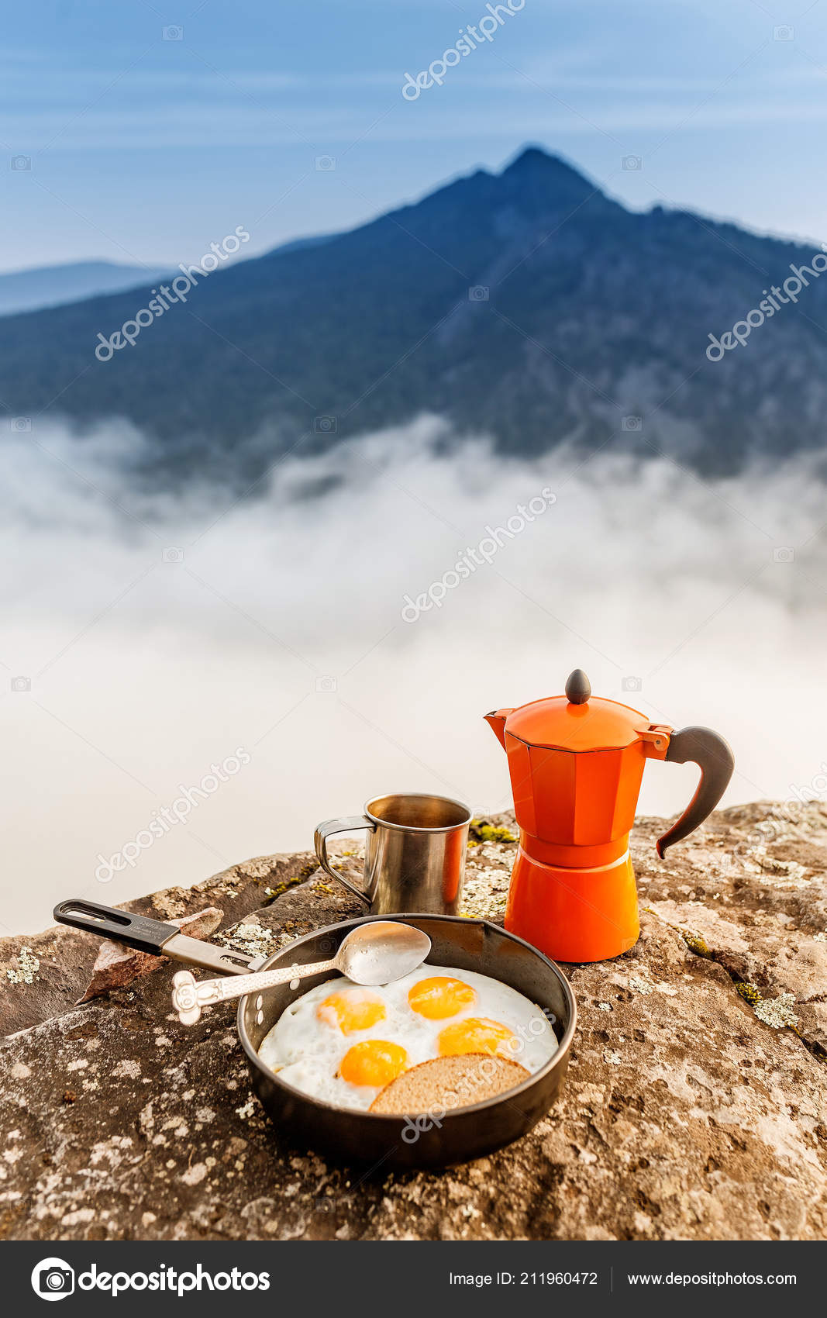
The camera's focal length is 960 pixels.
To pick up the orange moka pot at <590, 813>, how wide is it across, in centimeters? The orange moka pot at <590, 813>: about 12.4cm.
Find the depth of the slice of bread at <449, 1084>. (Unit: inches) Depth: 20.1in.
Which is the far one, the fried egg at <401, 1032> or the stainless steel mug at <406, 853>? The stainless steel mug is further away.
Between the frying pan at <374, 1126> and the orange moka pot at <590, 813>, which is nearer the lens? The closer one is the frying pan.
